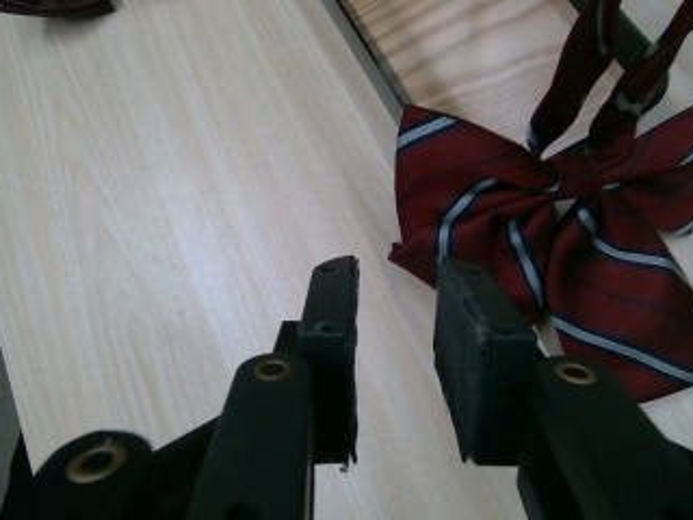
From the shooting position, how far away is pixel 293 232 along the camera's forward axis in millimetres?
227

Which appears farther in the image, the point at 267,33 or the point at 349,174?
the point at 267,33

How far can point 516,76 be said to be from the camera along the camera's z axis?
215 millimetres

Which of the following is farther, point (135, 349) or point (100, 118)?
point (100, 118)

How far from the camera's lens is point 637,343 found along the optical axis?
181mm

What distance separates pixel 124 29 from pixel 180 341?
0.604 feet

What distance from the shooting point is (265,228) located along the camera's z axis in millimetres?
230

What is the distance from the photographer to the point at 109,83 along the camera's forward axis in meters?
0.264

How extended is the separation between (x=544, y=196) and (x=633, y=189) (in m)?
0.038

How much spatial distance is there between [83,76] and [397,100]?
0.183m

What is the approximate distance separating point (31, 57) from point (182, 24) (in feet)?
0.314

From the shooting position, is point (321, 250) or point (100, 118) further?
point (100, 118)

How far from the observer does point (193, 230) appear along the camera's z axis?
23.6 cm

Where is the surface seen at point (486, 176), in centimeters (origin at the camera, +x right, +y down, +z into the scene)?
(5.0, -3.0, 17.0)

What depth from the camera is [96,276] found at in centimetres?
23.9

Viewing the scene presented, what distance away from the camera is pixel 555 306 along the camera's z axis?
18.7 cm

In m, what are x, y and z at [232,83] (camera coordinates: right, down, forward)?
(-0.061, -0.094, 0.250)
